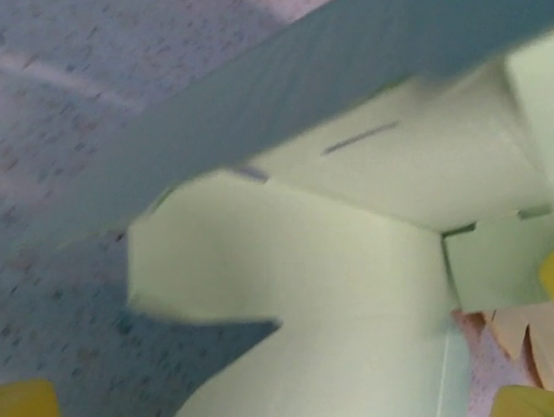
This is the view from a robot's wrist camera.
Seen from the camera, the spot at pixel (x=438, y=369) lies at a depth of 22.0 cm.
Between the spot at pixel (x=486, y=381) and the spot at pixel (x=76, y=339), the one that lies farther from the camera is the spot at pixel (x=486, y=381).
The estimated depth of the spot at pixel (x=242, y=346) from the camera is 20.6 cm.
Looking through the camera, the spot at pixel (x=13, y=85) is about 17.5 cm away.
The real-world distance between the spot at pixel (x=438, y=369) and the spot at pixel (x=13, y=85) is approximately 21.3 cm.
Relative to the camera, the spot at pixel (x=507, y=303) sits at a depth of 22.6 cm.
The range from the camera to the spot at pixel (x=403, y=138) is 11.8 cm.
